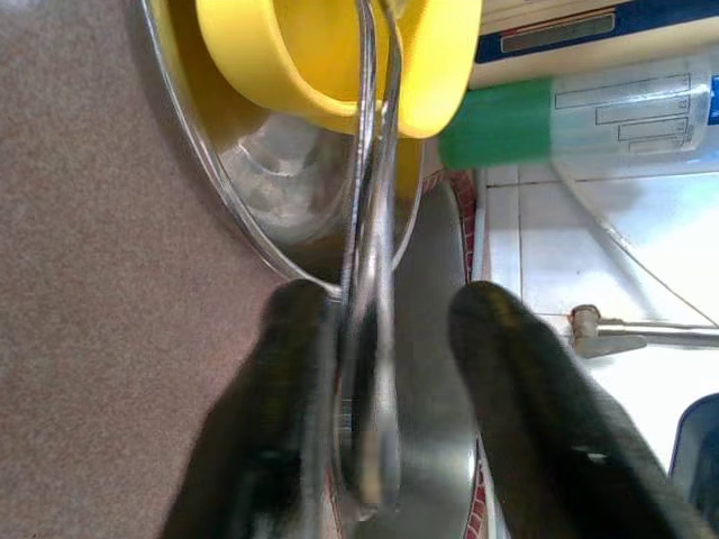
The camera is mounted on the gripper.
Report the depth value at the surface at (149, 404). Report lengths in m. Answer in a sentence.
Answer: The distance between the lens and the surface at (149, 404) is 0.119 metres.
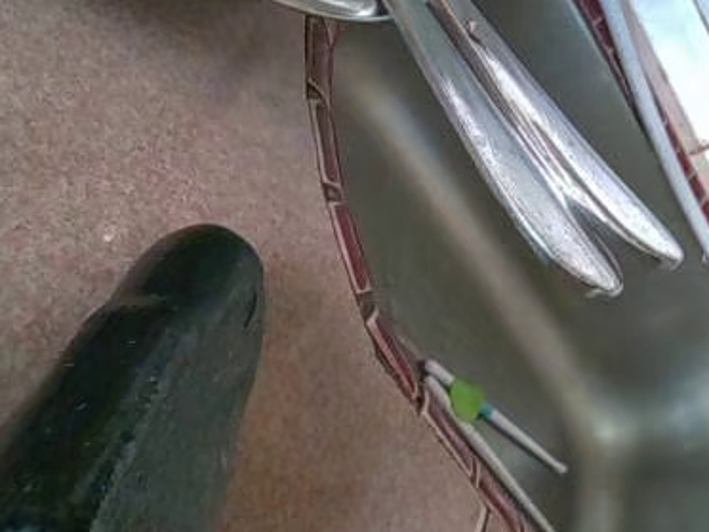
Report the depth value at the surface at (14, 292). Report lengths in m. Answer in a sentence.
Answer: The distance between the lens and the surface at (14, 292) is 0.092 metres.
